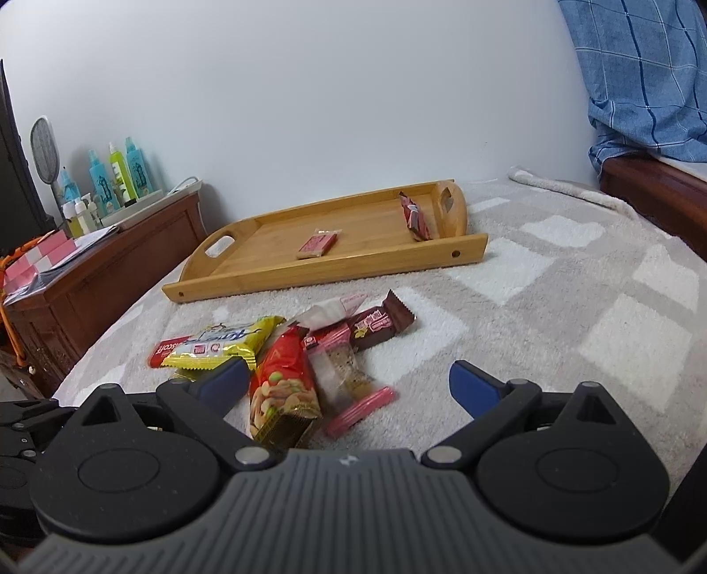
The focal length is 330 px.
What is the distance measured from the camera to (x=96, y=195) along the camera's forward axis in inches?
24.75

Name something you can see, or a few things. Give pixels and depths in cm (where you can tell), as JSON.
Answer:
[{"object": "red nut bag", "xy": [283, 390], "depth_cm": 17.0}, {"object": "clear-wrapped bar", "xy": [340, 375]}]

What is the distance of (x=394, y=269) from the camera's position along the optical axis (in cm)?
31.0

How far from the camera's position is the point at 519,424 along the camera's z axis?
6.9 cm

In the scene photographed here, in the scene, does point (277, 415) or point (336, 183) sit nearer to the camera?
point (277, 415)

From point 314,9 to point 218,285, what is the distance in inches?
24.61

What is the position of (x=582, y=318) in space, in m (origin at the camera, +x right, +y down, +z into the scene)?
(0.173, 0.028, 0.200)

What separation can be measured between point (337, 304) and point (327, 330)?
0.02m

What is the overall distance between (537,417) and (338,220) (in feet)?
1.42

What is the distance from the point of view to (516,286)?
0.25 meters

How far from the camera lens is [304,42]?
1.904 feet

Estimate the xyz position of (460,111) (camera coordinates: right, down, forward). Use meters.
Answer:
(0.233, -0.356, 0.602)

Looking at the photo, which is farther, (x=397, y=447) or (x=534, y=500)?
(x=397, y=447)

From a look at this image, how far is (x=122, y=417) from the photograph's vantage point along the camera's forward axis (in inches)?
2.38

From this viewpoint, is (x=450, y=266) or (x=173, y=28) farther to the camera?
(x=173, y=28)

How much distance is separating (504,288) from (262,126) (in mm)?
670

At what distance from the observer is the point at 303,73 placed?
2.029 ft

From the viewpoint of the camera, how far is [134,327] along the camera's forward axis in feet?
1.25
